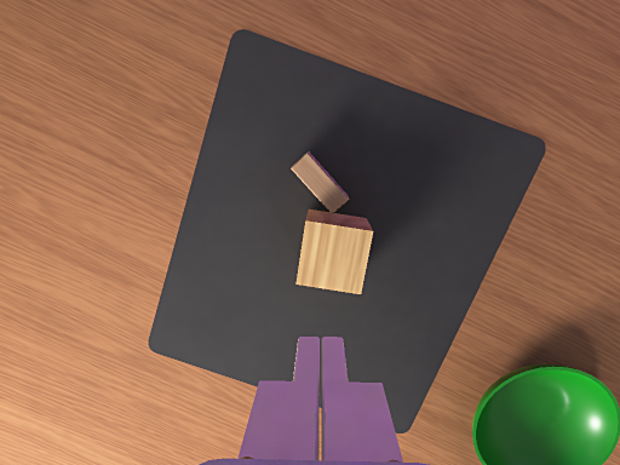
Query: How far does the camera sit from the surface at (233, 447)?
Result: 38.7cm
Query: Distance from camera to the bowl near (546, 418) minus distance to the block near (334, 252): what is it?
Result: 7.7cm
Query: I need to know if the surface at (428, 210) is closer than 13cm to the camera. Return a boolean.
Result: false
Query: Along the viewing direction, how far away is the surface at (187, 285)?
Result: 34.8cm
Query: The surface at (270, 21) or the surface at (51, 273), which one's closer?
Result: the surface at (270, 21)
